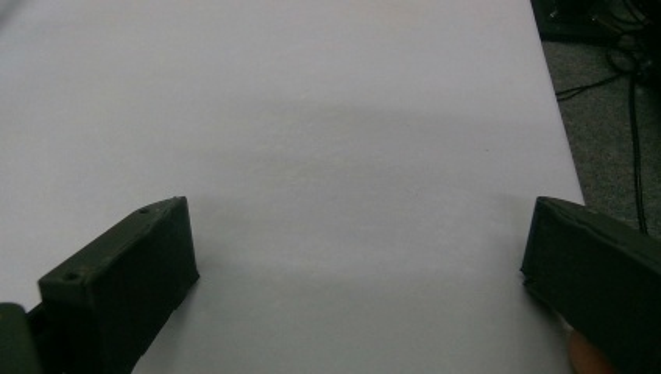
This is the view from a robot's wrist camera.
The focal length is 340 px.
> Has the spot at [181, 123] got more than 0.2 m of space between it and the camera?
No.
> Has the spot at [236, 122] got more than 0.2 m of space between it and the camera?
No.
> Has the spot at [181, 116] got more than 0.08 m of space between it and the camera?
Yes.
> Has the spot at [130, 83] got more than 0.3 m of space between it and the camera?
No.
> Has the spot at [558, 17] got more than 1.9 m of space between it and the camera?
No.
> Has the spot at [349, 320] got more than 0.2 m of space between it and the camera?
No.
